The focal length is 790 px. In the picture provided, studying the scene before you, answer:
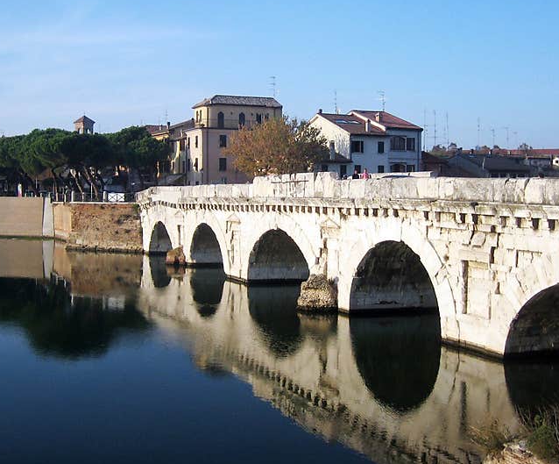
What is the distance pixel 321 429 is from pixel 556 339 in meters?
6.07

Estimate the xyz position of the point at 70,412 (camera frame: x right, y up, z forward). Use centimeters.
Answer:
(-437, -378, 1682)

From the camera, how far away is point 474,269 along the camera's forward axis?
1802 cm

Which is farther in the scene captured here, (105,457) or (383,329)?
(383,329)

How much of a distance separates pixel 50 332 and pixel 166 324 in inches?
148

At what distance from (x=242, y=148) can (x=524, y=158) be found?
21711 millimetres

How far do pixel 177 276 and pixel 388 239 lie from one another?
1887 centimetres

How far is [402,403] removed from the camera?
17.3 m

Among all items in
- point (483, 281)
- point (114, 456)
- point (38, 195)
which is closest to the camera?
point (114, 456)

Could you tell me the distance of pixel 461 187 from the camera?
60.2 feet

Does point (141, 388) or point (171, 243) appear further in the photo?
point (171, 243)

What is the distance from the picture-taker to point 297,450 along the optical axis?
563 inches

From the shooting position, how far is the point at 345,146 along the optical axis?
52336mm

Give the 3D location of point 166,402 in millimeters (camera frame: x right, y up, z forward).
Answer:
(-2461, -3719, 17517)

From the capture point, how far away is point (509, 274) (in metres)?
16.8

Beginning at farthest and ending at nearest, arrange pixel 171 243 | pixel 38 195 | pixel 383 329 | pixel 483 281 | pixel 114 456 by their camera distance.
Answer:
pixel 38 195 → pixel 171 243 → pixel 383 329 → pixel 483 281 → pixel 114 456

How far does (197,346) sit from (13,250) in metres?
33.6

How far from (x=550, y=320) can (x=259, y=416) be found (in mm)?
6835

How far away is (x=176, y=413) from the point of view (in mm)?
16649

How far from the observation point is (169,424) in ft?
51.9

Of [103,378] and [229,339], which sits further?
[229,339]

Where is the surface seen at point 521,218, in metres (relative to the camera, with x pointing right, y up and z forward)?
(4.98, 0.27, 16.15)

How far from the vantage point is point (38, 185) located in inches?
2916
